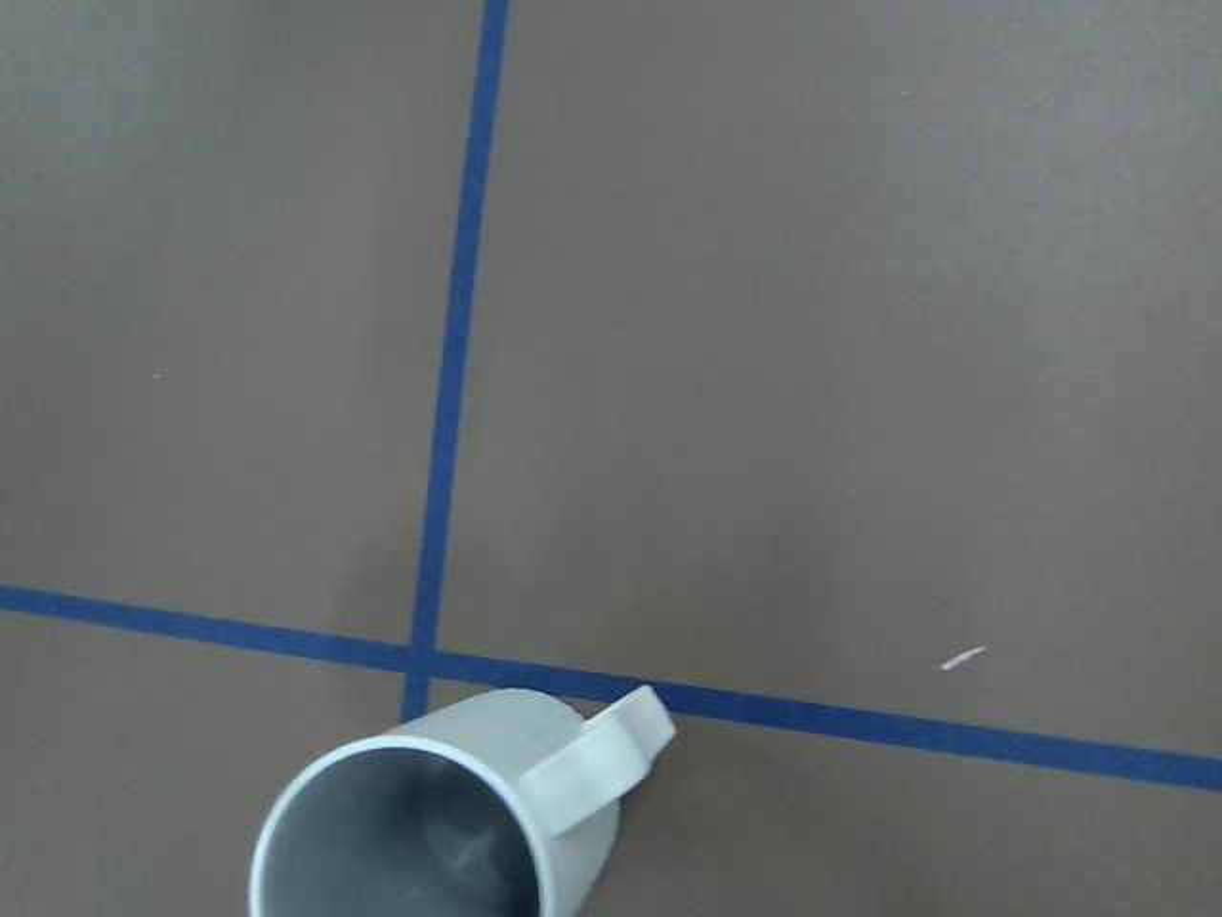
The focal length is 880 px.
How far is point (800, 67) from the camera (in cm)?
31.7
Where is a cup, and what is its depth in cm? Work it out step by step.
Pixel: (516, 801)
Edges: (277, 801), (617, 801)
Apparent size = 617 - 277 = 340 px
Actual size ≈ 8.9 cm
Depth = focal length × actual size / apparent size = 880 × 8.9 / 340 = 23.0 cm
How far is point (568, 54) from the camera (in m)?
0.335
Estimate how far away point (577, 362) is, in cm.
32.3
